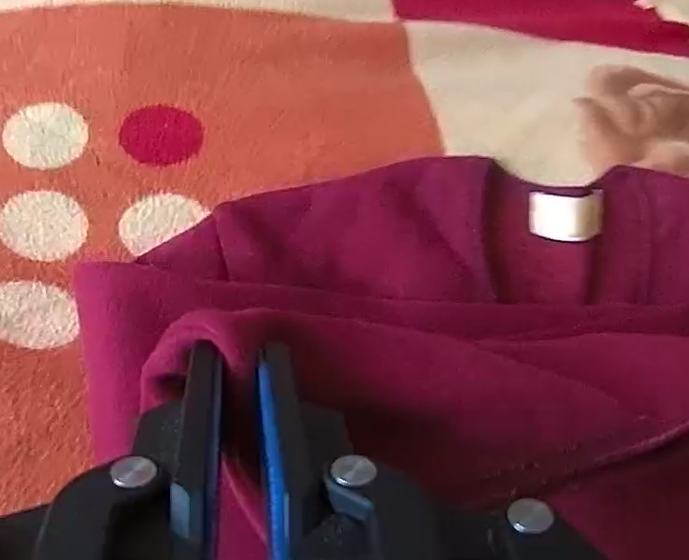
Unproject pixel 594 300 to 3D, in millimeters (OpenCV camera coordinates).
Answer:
(114, 12, 243)

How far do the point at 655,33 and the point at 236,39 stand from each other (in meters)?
0.331

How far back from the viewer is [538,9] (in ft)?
1.097

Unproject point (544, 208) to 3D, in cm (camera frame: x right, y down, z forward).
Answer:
(9.0, -2.9, 24.5)

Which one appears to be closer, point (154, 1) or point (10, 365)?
point (10, 365)

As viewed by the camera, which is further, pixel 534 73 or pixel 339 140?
pixel 534 73

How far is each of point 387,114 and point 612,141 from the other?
12.5 centimetres

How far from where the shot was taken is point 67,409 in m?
0.188

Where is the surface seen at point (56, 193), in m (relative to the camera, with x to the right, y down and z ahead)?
(-0.118, -0.034, 0.212)

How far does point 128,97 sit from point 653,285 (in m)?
0.258

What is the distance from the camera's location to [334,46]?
265 millimetres

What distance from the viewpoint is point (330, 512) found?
0.079 m

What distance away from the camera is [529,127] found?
265 mm

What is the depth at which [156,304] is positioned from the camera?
174mm

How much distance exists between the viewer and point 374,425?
15.1cm

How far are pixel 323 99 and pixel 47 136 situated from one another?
12.3 cm

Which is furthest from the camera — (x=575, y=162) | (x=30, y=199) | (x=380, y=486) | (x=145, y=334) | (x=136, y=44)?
(x=575, y=162)

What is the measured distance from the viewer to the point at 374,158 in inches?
9.57

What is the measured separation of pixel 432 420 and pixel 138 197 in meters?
0.145

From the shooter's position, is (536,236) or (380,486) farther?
(536,236)

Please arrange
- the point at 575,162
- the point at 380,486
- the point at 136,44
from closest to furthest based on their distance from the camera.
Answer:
the point at 380,486, the point at 136,44, the point at 575,162

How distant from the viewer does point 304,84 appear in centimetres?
24.9

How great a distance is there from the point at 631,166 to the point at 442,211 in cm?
11.3
